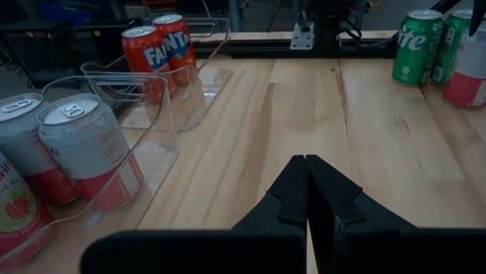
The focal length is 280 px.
Which fits the blank to make this true, farther from or closer to: 'the green can at (421, 24) is ___ the camera than the white can at (80, 131)'?
Answer: Farther from.
To start with the leftmost of the two items in the image, which should the arm pick up, the green can at (421, 24) or the red can at (172, 26)?
Answer: The red can.
Pulling a string tight with the green can at (421, 24) as the anchor and the red can at (172, 26) as the far end, which way does it stretch in the image, left or right?
Answer: Left.
If this photo were converted to a disparity image with closer points shown lighter, which would be darker, the red can at (172, 26) or the white can at (80, 131)?
Answer: The red can.
